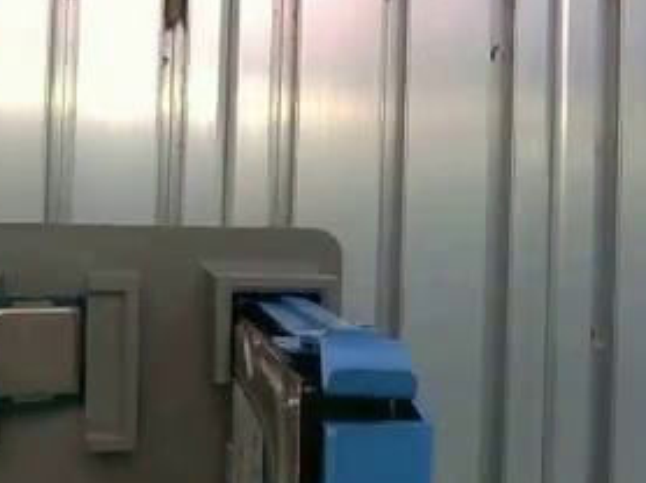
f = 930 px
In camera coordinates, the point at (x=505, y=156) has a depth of three hundred fifty-three millimetres.
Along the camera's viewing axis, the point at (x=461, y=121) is three hundred forty-six millimetres out.
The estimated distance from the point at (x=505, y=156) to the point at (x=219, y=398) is one hundred thirty-seven millimetres.
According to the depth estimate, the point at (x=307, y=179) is three hundred thirty-five millimetres from the camera.
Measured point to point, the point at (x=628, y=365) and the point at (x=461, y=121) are one hundred eight millimetres apart.
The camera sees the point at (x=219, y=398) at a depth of three hundred twenty-one millimetres.
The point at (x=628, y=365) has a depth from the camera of three hundred fifty-nine millimetres.
